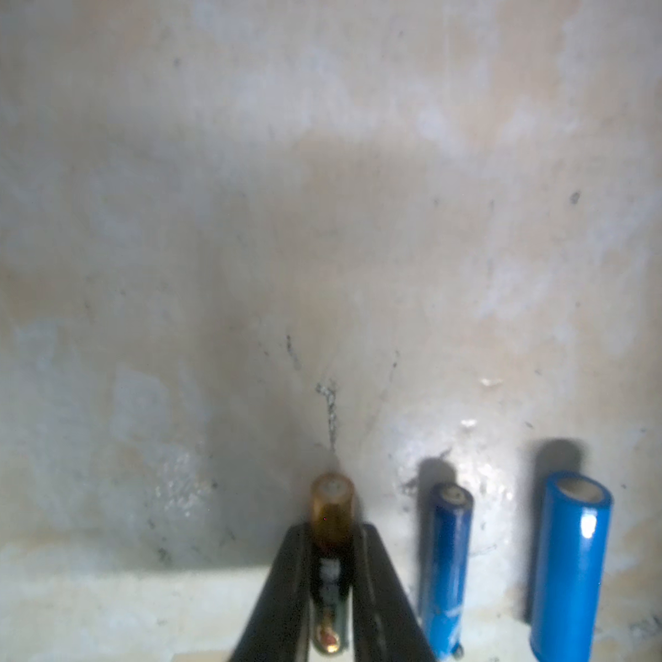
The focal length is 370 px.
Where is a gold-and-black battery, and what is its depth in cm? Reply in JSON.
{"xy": [332, 508], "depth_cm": 8.4}
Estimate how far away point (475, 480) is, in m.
0.095
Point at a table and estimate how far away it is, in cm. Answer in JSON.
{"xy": [112, 258], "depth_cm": 7.8}
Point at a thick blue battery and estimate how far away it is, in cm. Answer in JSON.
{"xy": [570, 561], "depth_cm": 8.8}
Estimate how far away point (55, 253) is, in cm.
7.7
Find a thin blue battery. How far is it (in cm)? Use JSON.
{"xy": [447, 545], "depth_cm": 8.8}
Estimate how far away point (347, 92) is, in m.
0.074
